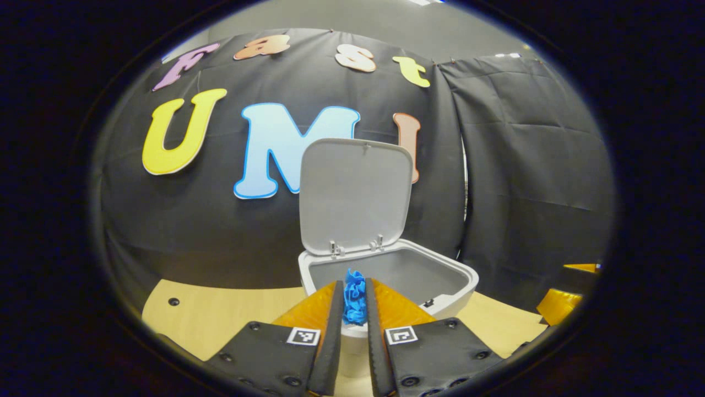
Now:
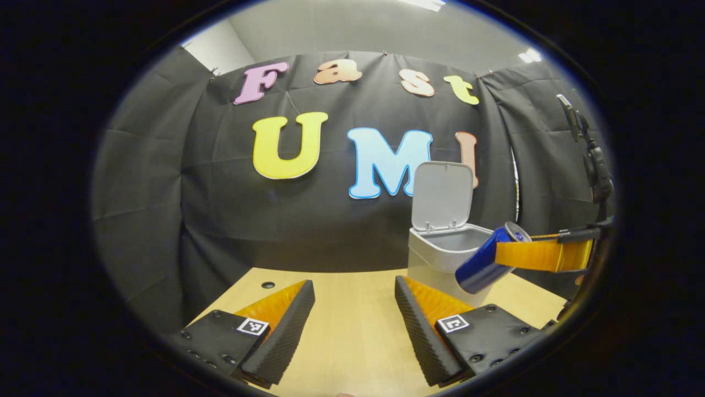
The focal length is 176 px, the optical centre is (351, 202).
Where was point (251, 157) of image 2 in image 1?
[141, 149]
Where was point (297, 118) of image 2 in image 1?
[194, 97]
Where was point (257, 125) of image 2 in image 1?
[157, 111]
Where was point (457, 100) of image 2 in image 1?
[404, 80]
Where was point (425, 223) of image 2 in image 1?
[328, 243]
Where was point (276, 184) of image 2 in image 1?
[167, 182]
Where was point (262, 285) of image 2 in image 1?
[169, 302]
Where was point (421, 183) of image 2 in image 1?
[316, 172]
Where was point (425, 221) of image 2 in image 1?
[328, 240]
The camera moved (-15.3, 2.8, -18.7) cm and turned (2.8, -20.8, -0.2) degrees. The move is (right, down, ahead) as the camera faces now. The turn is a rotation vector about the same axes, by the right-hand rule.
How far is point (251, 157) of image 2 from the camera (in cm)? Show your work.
Same point in image 1: (141, 149)
Lens distortion: too large to triangulate
Depth ~ 67.0 cm
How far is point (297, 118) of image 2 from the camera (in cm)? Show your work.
Same point in image 1: (194, 97)
Lens distortion: too large to triangulate
Depth ~ 68.4 cm
